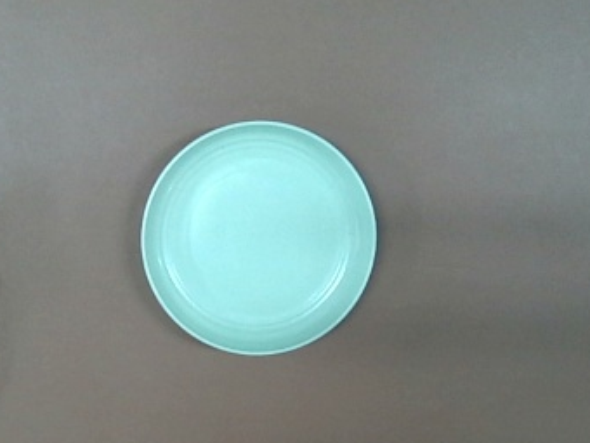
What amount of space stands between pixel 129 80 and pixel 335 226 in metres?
0.215

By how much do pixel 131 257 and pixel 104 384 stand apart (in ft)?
0.398

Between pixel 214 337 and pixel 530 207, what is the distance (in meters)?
0.299

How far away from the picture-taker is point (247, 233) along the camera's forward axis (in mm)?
590

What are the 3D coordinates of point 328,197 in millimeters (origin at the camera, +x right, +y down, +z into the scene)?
(27, -20, 592)

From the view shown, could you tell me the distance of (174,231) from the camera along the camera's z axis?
57.8 centimetres

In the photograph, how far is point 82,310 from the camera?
0.583 m

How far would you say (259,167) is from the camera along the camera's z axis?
58.5 cm

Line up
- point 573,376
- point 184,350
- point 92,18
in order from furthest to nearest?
point 573,376, point 184,350, point 92,18

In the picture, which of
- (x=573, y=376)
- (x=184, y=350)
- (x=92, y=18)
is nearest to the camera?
(x=92, y=18)

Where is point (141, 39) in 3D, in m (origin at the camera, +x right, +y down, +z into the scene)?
(-0.129, -0.151, 0.567)

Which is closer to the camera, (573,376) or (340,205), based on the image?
(340,205)

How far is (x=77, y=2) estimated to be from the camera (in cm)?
55.8

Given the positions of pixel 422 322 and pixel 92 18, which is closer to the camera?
pixel 92 18

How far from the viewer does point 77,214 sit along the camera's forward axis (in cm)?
57.5

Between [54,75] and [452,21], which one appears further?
[452,21]

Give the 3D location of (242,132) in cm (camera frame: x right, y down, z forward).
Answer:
(-4.6, -7.3, 56.9)

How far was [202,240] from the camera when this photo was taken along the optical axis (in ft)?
1.921

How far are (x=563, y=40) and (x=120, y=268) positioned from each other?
1.381 ft

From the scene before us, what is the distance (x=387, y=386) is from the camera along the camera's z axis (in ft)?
2.048

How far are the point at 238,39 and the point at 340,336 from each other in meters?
0.273

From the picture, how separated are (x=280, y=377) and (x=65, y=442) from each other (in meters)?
0.212

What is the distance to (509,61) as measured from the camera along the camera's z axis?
608 millimetres
